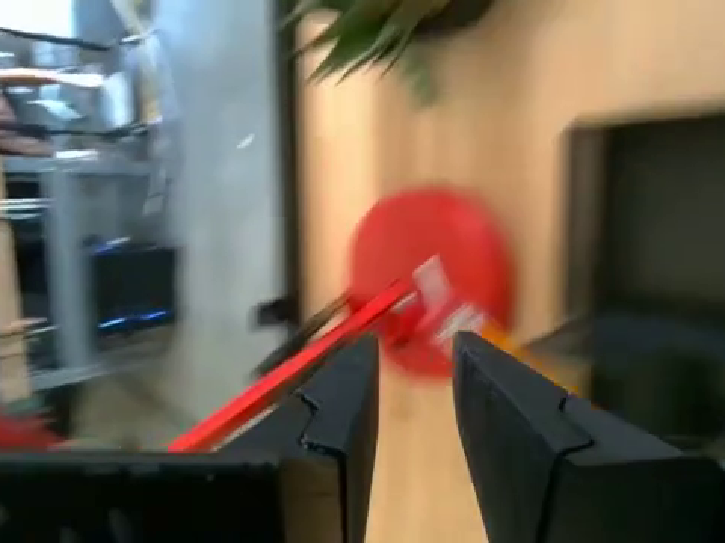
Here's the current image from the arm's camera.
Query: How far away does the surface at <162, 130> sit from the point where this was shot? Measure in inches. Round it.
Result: 111 inches
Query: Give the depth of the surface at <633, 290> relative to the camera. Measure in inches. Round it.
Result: 11 inches
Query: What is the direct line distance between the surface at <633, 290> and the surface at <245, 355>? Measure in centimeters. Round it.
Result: 223 centimeters
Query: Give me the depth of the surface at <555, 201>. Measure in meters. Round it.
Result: 0.30 meters
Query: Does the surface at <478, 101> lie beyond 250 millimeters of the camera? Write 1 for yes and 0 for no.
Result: 1
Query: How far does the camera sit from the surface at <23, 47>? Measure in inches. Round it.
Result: 109 inches
